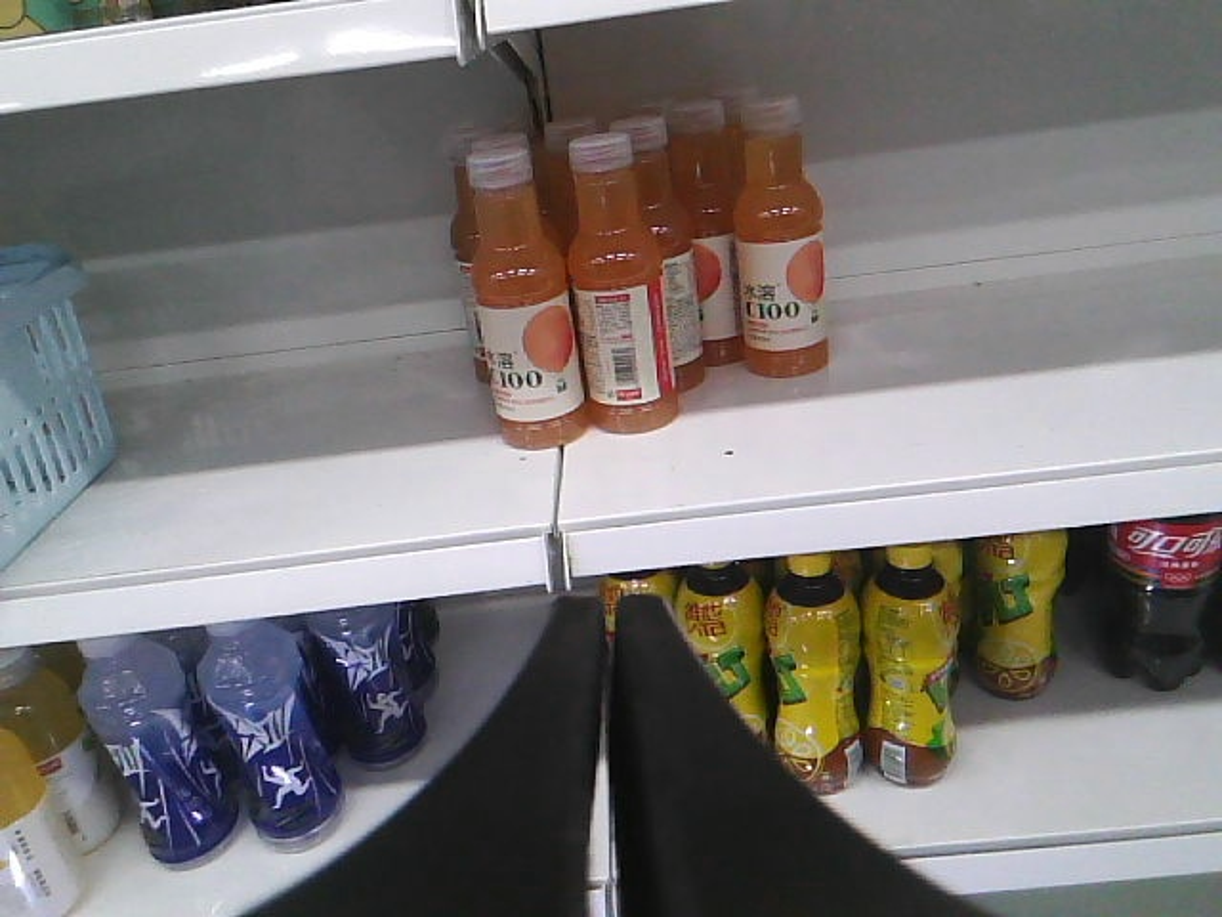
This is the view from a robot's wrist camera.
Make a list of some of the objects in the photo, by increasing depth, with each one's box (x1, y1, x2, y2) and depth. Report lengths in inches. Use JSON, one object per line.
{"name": "orange sauce bottle", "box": [468, 147, 586, 449], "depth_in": 24.1}
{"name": "orange sauce bottle", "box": [569, 134, 678, 434], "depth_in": 24.2}
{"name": "orange sauce bottle", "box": [542, 117, 598, 254], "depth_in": 25.0}
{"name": "light blue plastic basket", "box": [0, 245, 115, 569], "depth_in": 25.8}
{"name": "orange sauce bottle", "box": [611, 115, 705, 392], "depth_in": 25.9}
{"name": "yellow bottle with white label", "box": [766, 554, 861, 795], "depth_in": 26.3}
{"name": "orange sauce bottle", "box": [735, 96, 829, 376], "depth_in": 26.5}
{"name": "blue bottle", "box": [78, 636, 239, 867], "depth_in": 27.0}
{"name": "blue bottle", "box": [199, 621, 344, 850], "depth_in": 27.2}
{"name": "orange sauce bottle", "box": [668, 99, 743, 367], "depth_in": 27.3}
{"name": "yellow bottle with white label", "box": [676, 562, 768, 739], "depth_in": 27.4}
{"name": "yellow bottle with white label", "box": [863, 543, 957, 785], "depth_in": 27.4}
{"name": "orange sauce bottle", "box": [445, 126, 489, 382], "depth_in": 27.5}
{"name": "yellow bottle with white label", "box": [0, 648, 120, 854], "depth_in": 28.1}
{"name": "dark soda bottle", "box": [1104, 514, 1222, 690], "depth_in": 28.7}
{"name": "yellow bottle with white label", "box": [974, 529, 1067, 699], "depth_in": 29.0}
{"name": "blue bottle", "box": [307, 604, 426, 768], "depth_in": 31.6}
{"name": "blue bottle", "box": [397, 600, 439, 699], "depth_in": 34.4}

